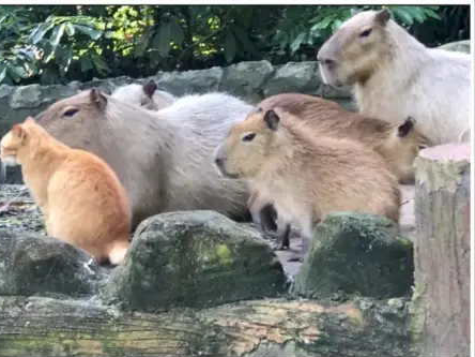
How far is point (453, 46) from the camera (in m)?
6.354
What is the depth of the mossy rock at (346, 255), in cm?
282.6
